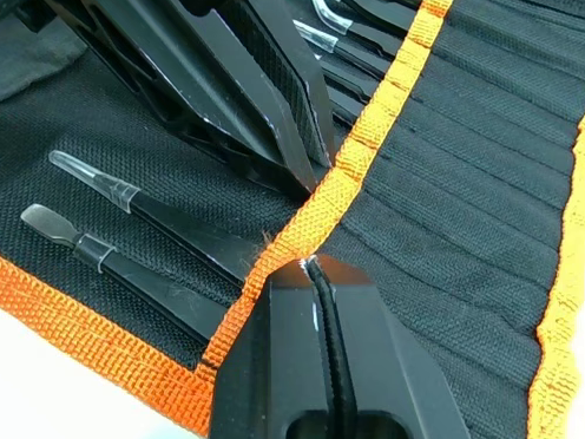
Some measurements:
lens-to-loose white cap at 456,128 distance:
not found
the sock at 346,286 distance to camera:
not visible
